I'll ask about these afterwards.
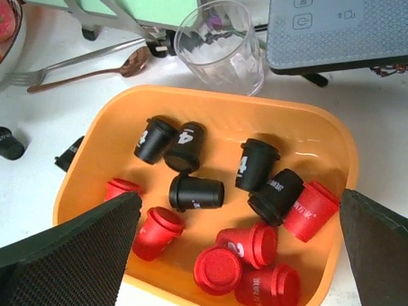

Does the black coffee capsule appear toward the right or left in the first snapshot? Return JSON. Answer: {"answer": "right"}
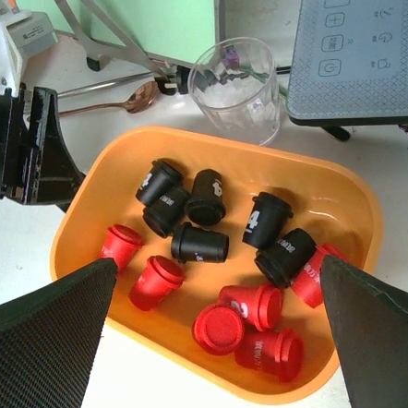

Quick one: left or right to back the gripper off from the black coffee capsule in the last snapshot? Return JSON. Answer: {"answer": "left"}
